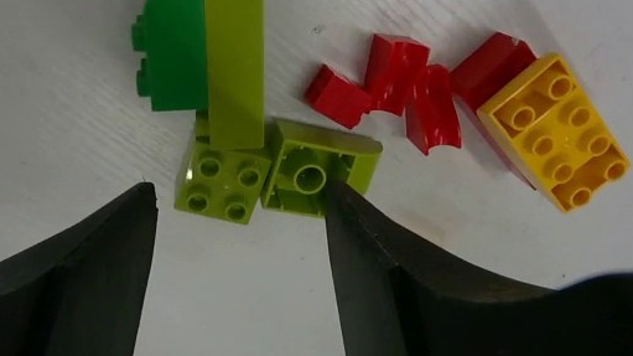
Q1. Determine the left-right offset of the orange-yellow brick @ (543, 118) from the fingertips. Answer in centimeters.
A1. right by 11.0 cm

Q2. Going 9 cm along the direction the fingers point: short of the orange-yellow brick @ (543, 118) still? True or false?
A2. false

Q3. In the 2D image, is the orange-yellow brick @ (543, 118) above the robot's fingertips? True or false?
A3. true

